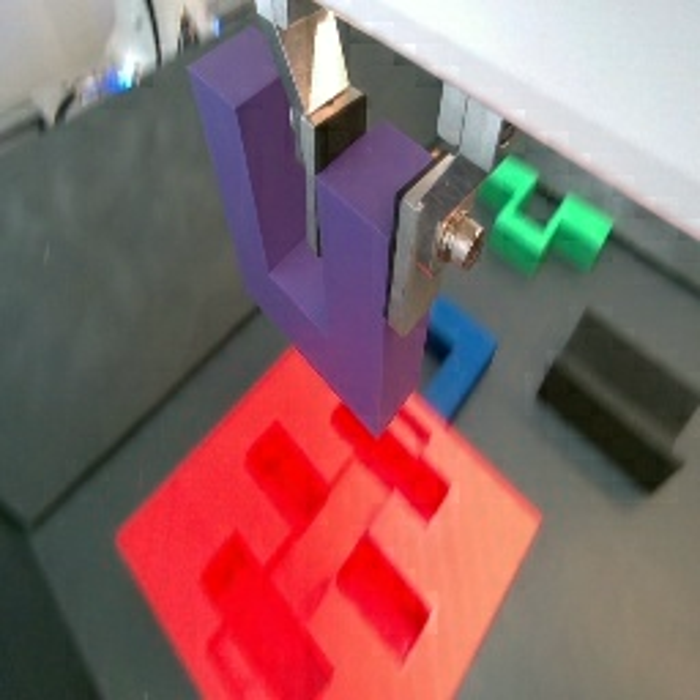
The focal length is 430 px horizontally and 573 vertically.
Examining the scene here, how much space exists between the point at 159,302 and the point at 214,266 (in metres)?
0.063

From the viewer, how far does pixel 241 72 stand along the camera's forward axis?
0.163m

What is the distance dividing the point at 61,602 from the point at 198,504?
13.6 cm

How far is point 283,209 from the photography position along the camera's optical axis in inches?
7.66

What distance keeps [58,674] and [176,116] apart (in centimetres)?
36.9

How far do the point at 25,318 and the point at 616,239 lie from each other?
2.143 feet

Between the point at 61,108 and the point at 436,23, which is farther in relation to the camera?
the point at 61,108

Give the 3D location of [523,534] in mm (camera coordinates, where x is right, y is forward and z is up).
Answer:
(138, 322, -103)

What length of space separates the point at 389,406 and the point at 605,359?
352 mm

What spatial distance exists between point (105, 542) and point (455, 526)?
11.66 inches

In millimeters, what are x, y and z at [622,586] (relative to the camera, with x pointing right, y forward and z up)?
(236, 357, -147)

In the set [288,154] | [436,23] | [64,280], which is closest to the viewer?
[436,23]

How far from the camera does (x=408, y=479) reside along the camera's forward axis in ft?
1.221

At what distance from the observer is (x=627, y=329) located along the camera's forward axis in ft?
1.579

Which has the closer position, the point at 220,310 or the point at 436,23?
the point at 436,23

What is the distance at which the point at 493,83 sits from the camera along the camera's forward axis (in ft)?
0.245

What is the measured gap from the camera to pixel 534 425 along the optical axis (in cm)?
42.5

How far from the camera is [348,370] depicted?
0.190m

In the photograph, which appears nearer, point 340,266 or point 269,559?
point 340,266

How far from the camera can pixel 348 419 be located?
0.382m

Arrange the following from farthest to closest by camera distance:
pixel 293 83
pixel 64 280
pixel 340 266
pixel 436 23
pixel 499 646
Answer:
pixel 64 280, pixel 499 646, pixel 340 266, pixel 293 83, pixel 436 23

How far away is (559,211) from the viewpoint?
524mm

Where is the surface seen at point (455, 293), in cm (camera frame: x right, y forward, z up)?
(13.3, 50.3, 5.2)
